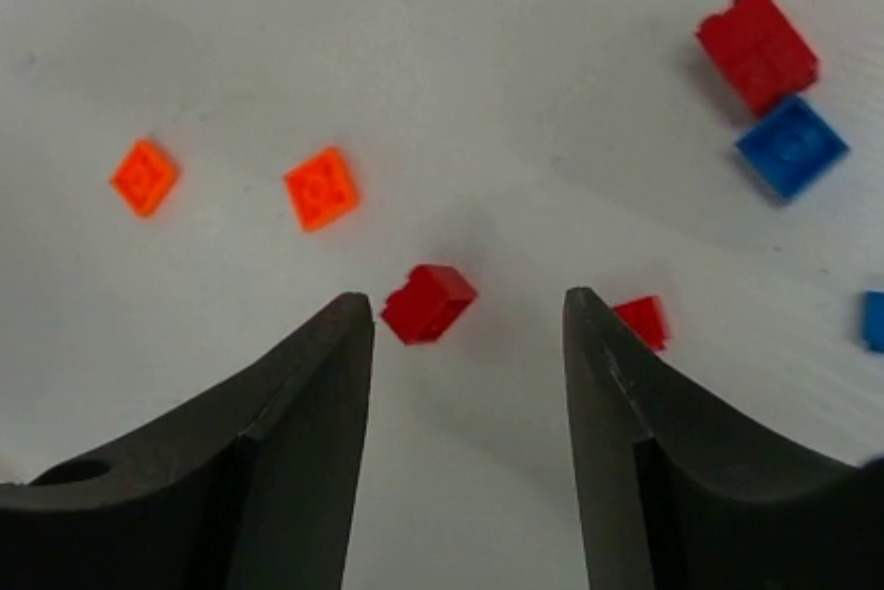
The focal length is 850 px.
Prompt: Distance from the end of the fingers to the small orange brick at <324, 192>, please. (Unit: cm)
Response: Around 7.3 cm, I'd say.

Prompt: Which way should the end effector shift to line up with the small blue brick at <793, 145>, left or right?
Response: The small blue brick at <793, 145>? right.

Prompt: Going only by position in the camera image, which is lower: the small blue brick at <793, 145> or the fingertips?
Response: The fingertips are lower in the camera image.

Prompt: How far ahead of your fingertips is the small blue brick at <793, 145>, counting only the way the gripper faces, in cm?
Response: Close to 3.3 cm.

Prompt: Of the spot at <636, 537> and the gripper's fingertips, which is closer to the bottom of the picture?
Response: The spot at <636, 537> is nearer the bottom of the picture than the gripper's fingertips.

